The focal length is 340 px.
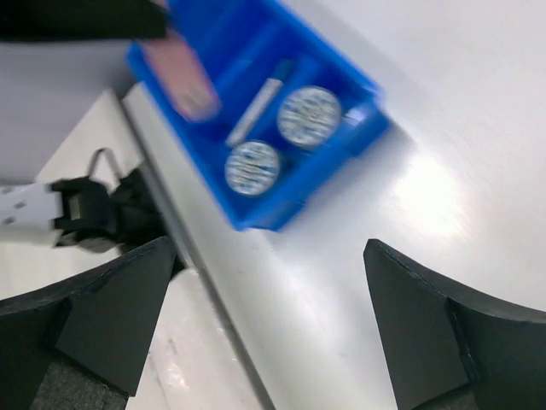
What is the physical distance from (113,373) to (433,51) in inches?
15.99

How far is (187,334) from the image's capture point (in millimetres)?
460

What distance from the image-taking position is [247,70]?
1.374ft

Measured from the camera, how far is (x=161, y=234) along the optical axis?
0.506 meters

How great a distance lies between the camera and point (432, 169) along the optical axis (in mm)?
347

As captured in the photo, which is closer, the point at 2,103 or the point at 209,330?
the point at 209,330

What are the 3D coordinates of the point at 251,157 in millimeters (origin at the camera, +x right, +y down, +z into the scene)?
(-32, -49, 366)

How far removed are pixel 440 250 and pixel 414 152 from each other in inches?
4.18

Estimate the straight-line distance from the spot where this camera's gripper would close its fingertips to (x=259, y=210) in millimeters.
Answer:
193

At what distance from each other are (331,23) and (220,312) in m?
0.405

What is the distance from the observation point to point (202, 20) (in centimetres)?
50.8

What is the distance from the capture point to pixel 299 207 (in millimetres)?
405

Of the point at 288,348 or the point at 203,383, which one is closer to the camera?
the point at 288,348

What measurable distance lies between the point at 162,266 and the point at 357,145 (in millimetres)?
272

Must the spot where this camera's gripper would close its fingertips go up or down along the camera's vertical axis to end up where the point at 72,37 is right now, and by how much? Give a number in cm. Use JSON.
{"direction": "up", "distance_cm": 10.0}

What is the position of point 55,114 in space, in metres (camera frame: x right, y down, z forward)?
(-0.421, -0.165, 0.617)

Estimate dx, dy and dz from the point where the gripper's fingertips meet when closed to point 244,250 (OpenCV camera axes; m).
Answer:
(-0.042, 0.044, 0.293)

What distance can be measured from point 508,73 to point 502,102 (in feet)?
0.095

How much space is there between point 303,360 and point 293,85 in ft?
1.107

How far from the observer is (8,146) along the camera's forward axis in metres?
0.619

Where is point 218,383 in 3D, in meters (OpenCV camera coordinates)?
(-0.079, 0.231, 0.424)

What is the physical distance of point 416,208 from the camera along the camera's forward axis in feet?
1.143

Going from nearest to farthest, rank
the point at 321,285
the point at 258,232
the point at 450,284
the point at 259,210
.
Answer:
1. the point at 450,284
2. the point at 259,210
3. the point at 321,285
4. the point at 258,232

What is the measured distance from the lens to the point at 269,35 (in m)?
0.397

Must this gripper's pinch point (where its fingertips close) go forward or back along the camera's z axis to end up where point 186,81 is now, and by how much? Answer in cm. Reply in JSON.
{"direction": "forward", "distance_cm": 5.8}

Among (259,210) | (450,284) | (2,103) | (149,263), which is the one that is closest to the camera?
(450,284)

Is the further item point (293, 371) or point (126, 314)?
point (293, 371)
